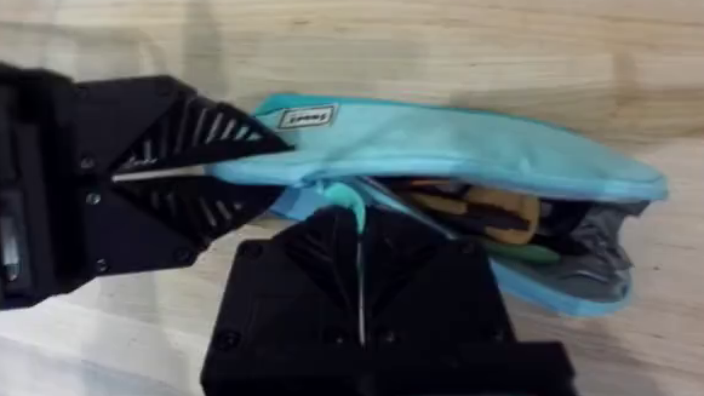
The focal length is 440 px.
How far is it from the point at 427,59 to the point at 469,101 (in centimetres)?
3.8

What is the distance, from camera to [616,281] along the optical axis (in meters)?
0.234

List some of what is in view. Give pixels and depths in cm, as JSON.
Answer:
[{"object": "pens", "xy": [480, 208], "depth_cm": 23.7}]

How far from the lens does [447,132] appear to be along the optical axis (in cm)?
21.9

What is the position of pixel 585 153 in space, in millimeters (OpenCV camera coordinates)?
(114, -22, 214)

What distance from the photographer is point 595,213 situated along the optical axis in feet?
0.770

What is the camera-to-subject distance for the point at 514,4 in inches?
10.37

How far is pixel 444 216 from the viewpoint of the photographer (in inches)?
9.51

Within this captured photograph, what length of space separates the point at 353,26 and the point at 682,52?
0.193 meters

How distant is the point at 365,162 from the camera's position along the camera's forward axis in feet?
0.694

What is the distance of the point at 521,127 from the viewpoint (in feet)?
0.731

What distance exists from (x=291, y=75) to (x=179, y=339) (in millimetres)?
219

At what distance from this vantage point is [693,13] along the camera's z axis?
0.785ft

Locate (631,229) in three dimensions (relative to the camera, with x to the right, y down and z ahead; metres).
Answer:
(0.163, 0.018, 0.257)

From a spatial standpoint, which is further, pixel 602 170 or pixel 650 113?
pixel 650 113

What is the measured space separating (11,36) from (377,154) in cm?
35.5

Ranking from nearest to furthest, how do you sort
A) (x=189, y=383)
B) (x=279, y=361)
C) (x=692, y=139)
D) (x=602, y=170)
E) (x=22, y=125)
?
1. (x=279, y=361)
2. (x=22, y=125)
3. (x=602, y=170)
4. (x=692, y=139)
5. (x=189, y=383)

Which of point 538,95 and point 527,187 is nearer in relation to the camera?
point 527,187
